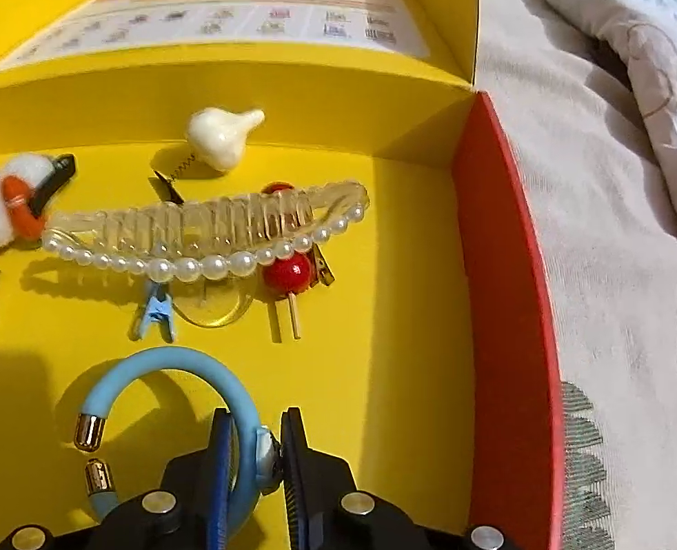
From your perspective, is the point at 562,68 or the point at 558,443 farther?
the point at 562,68

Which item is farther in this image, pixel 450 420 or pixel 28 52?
pixel 28 52

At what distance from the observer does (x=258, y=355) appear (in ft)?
0.513

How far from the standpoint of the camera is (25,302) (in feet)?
0.518

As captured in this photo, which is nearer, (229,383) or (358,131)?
(229,383)

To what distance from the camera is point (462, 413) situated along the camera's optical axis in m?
0.153

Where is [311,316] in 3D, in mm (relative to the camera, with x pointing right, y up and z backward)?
(-11, -16, -168)

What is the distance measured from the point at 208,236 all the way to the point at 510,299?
0.349 ft

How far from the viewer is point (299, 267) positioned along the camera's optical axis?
16.2cm

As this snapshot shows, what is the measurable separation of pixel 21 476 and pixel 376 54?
0.252 metres

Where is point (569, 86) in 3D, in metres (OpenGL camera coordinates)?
(0.195, 0.154, -0.288)

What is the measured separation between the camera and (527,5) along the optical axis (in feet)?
1.303

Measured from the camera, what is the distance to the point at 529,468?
0.105 m

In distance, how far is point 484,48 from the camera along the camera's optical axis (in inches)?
11.27

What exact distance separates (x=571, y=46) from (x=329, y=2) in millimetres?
263

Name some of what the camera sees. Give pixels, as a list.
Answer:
- blue bangle [180,361]

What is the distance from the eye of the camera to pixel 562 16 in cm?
39.2

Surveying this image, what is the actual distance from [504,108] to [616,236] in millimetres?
110
